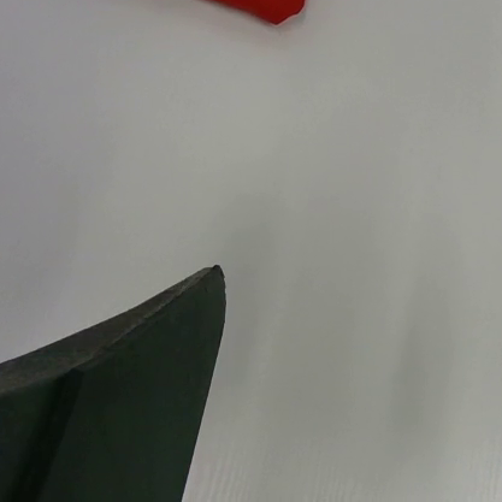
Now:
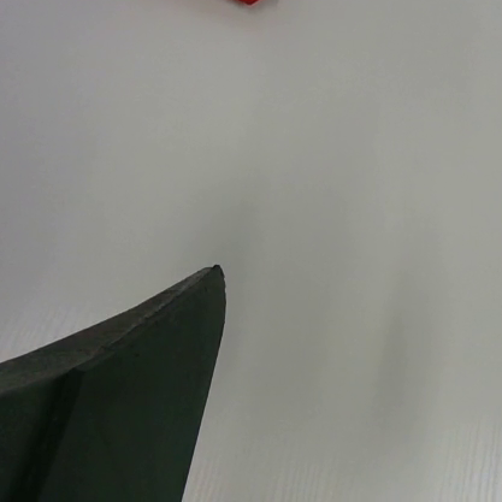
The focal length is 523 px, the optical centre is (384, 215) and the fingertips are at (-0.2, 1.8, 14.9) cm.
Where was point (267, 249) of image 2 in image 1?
[283, 255]
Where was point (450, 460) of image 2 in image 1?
[474, 466]
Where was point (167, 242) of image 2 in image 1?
[187, 249]
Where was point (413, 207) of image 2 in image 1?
[429, 214]
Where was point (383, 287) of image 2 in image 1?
[400, 291]
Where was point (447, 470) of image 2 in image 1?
[471, 476]
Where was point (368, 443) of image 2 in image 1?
[390, 448]
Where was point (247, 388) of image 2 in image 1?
[266, 390]
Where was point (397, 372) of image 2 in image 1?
[417, 377]
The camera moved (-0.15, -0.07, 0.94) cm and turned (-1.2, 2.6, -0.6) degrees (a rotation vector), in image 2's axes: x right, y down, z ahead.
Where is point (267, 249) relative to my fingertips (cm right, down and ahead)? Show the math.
In image 1: (283, 255)
Lens distortion: small
With the camera's turn undone = (283, 255) rotated by (1.2, -2.6, 0.6) degrees = (258, 243)
Parallax in x = 258 - 267 = -9 px, too small to triangulate
Estimated depth ≈ 31.4 cm
Right of the camera = (x - centre x) · depth / focal length = (267 - 384) · 31.4 / 523 = -7.0 cm
Down from the camera = (y - centre y) · depth / focal length = (249 - 215) · 31.4 / 523 = 2.0 cm
From the fingertips = (right, down, depth) - fingertips = (-7.0, 2.0, 31.4) - (-0.2, 1.8, 14.9) = (-6.8, 0.2, 16.5) cm
Between the fingers? no
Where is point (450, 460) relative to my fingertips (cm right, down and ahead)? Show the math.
In image 1: (474, 466)
Lens distortion: small
With the camera's turn undone = (474, 466) rotated by (1.2, -2.6, 0.6) degrees = (446, 452)
Parallax in y = 452 - 460 = -8 px, too small to triangulate
Estimated depth ≈ 32.0 cm
Right of the camera = (x - centre x) · depth / focal length = (450 - 384) · 32.0 / 523 = 4.0 cm
Down from the camera = (y - centre y) · depth / focal length = (460 - 215) · 32.0 / 523 = 15.0 cm
From the fingertips = (right, down, depth) - fingertips = (4.0, 15.0, 32.0) - (-0.2, 1.8, 14.9) = (4.2, 13.2, 17.1) cm
Between the fingers? no
